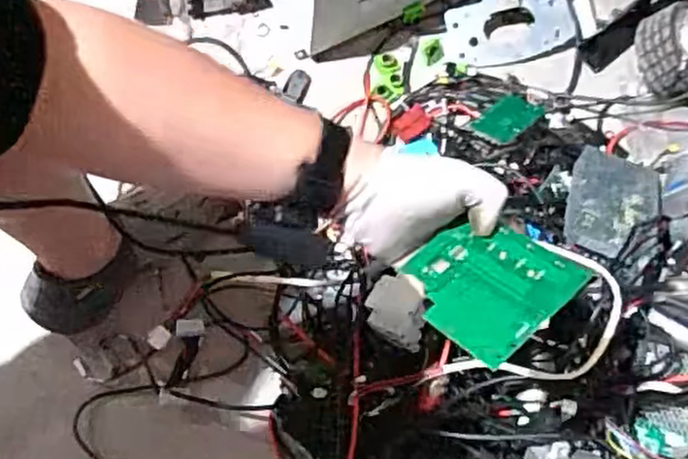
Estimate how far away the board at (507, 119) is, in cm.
99.1
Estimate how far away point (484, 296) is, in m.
0.474
